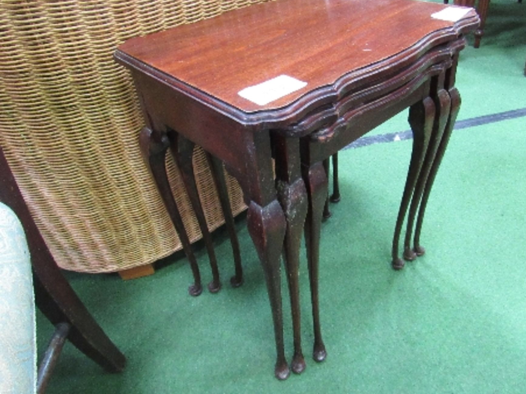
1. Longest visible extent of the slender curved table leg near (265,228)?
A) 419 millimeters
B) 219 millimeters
A
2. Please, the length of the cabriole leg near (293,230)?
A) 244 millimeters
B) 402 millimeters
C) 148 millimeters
B
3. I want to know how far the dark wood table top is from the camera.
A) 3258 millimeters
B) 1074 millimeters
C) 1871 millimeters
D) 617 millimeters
B
